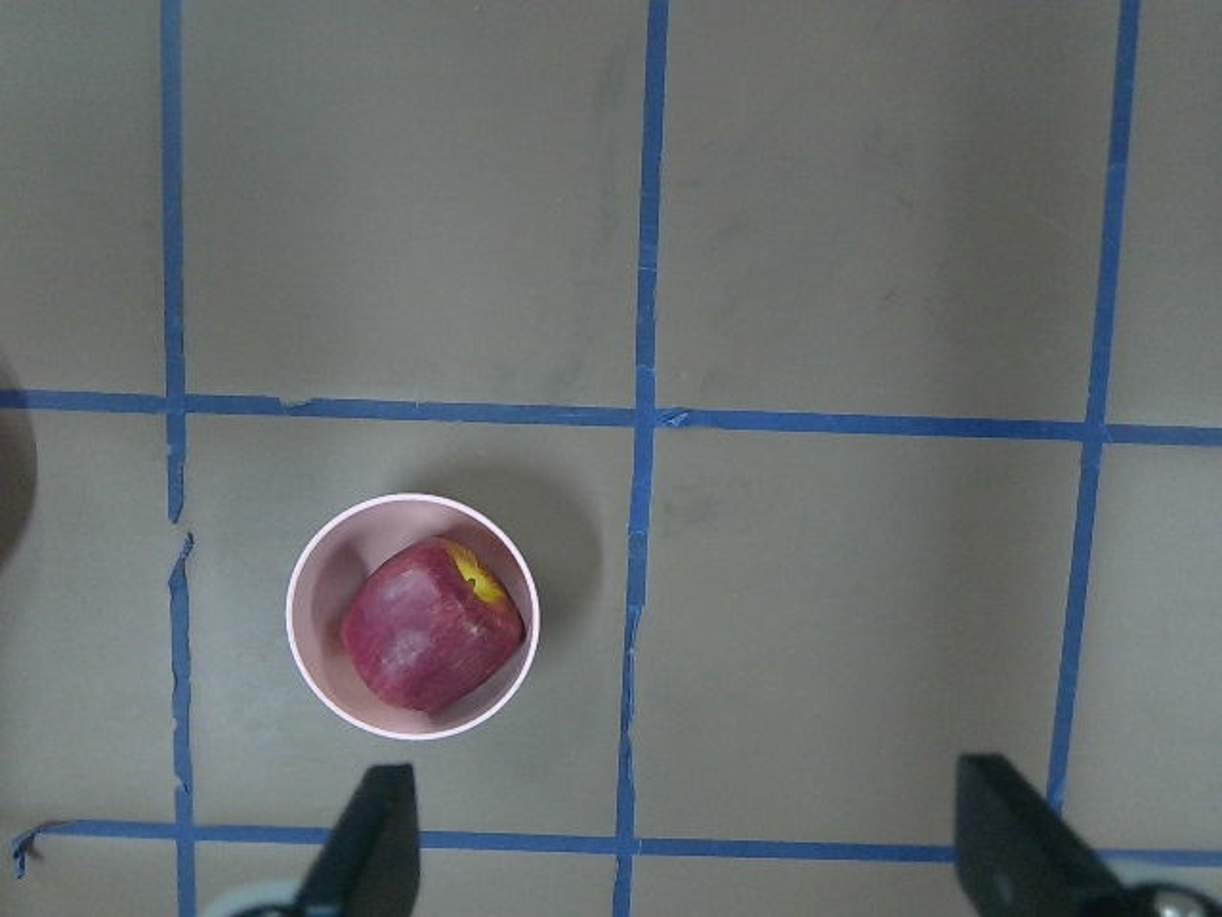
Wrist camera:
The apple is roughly 77 millimetres across.
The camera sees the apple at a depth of 406 millimetres.
